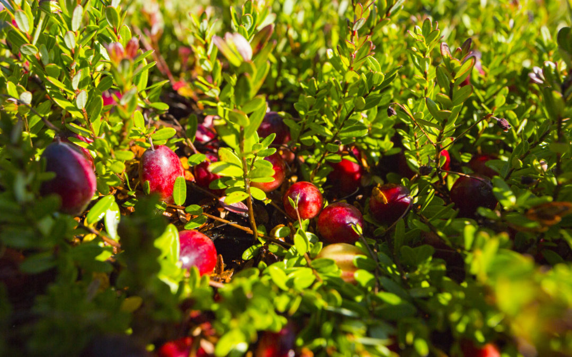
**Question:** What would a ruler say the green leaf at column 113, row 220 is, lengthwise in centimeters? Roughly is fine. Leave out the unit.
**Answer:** 1

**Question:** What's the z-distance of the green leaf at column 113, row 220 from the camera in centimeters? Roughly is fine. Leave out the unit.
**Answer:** 11

